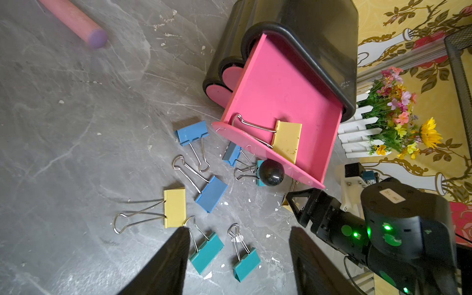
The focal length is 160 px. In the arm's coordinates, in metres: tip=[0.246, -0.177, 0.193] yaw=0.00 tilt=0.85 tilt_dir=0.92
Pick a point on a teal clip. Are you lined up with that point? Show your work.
Teal clip: at (248, 263)
Going straight down, the gripper lands at: (167, 199)
Offset right in the image ≈ 0.141 m
Offset up in the image ≈ -0.115 m
Image right, in the arm's axes = (cos(yaw), sin(yaw)) = (cos(0.00), sin(0.00)) = (1.000, 0.000)
Image up, in the arm's axes = (-sin(yaw), cos(yaw)) = (0.000, 1.000)
Move = offset right * image right + offset up * image up = 0.141 * (1.000, 0.000) + (-0.115) * (0.000, 1.000) = (0.141, -0.115) m
New position = tip + move = (0.246, -0.177) + (0.141, -0.115) = (0.387, -0.292) m
Distance to move = sqrt(0.141^2 + (-0.115)^2) = 0.182 m
Lined up (within 0.02 m)? 0.182 >= 0.02, so no
